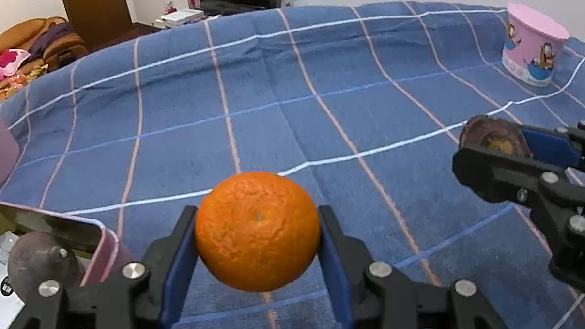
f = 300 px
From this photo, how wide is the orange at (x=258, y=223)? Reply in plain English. Approximately 4.4cm.
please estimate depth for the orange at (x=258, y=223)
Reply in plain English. Around 9.4cm.
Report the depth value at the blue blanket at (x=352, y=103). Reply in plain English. 26.7cm from the camera.
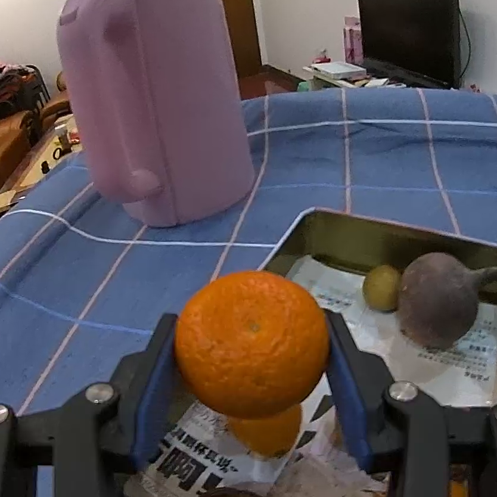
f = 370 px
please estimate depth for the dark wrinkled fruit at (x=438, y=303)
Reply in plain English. Around 16.1cm.
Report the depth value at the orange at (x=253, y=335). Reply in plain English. 9.3cm from the camera.
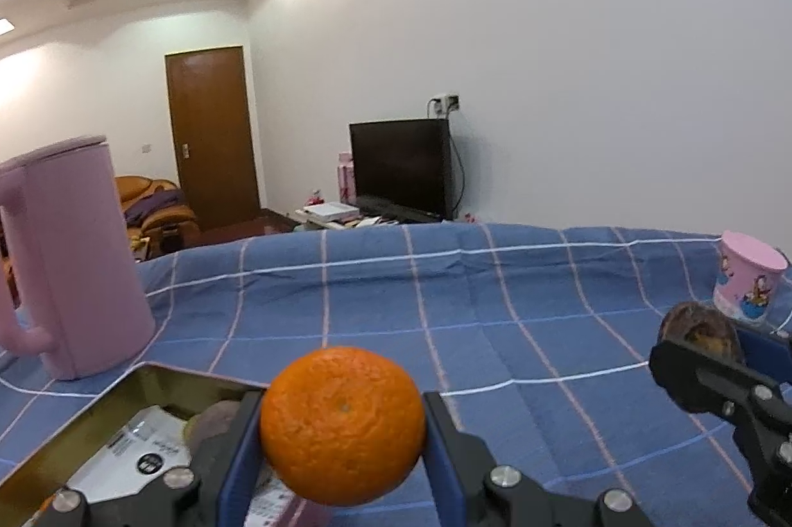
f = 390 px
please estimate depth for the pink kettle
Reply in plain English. Around 25.7cm.
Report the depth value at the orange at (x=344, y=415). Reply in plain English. 9.4cm from the camera.
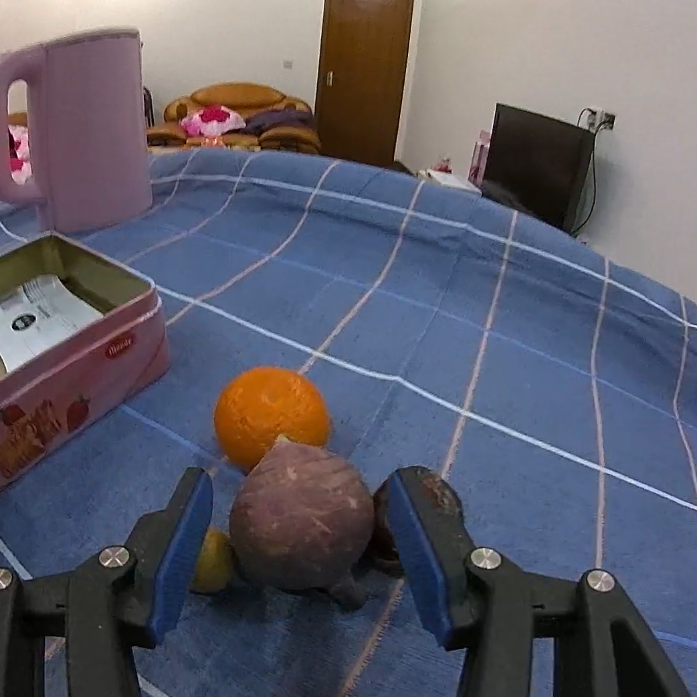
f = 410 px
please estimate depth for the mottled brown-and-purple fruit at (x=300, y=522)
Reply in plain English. Around 10.6cm.
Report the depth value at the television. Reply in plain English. 130.3cm from the camera.
